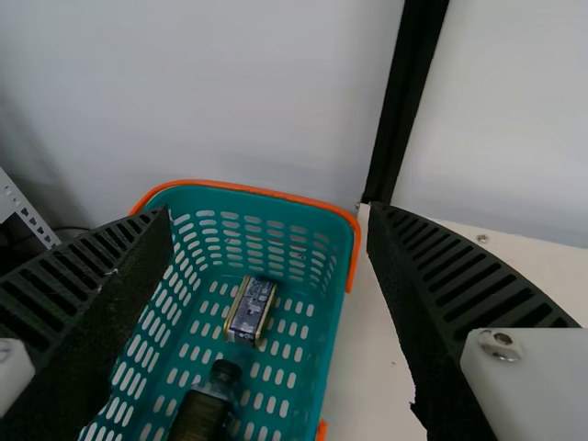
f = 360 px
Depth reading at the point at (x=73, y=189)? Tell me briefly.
Depth: 841 millimetres.
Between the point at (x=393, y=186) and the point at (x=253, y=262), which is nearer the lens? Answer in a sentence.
The point at (x=393, y=186) is closer.
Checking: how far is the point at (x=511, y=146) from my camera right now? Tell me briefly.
Estimated at 452 millimetres.
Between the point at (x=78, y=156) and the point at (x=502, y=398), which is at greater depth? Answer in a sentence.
It's the point at (x=78, y=156).
